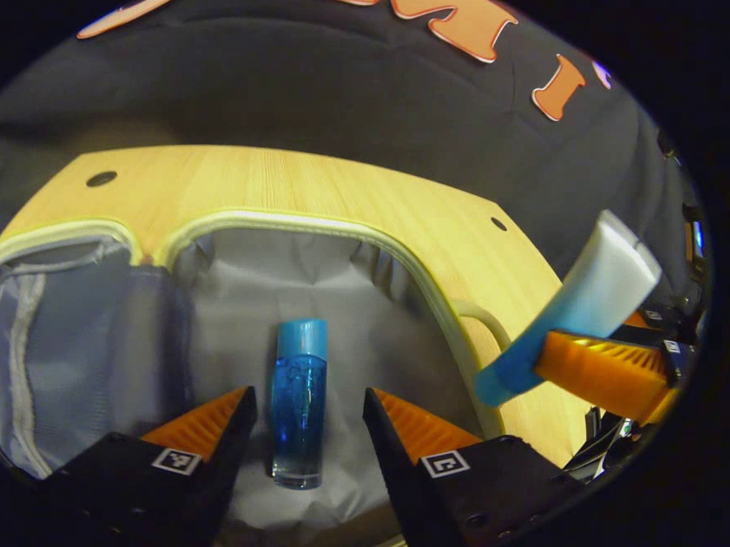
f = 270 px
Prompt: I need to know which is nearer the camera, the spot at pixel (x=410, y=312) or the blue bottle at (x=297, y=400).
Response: The blue bottle at (x=297, y=400) is closer to the camera.

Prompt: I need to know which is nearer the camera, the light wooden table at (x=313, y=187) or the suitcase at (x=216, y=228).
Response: The suitcase is closer to the camera.

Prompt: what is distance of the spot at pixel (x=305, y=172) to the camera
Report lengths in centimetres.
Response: The depth is 40.2 cm.

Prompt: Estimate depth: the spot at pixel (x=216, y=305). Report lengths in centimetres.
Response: The spot at pixel (x=216, y=305) sits about 18.4 cm away.

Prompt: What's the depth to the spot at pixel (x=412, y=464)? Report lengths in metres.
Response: It's roughly 0.069 m from the lens.

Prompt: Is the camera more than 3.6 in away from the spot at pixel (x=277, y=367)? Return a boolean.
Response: True

